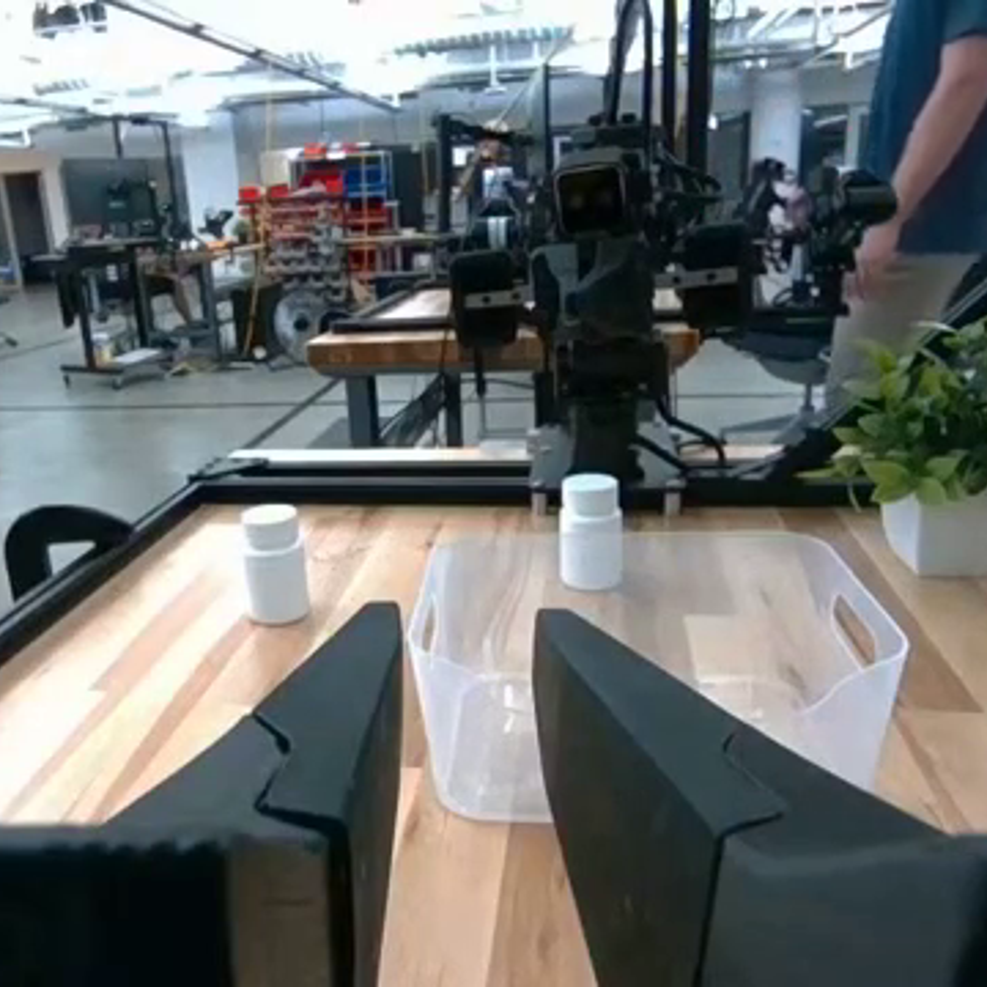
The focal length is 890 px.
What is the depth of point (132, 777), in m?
0.448
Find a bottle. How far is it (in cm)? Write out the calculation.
Pixel: (272, 544)
Edge pixels: (270, 505), (280, 622)
Span in pixels = sqrt((280 - 270)**2 + (622 - 505)**2) = 117 px
Real span ~ 8.0 cm
Depth = focal length * real span / span in pixels = 890 * 8.0 / 117 = 60.9 cm
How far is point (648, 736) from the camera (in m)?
0.072
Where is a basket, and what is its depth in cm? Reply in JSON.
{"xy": [741, 607], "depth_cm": 53.8}
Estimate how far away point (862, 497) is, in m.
0.731
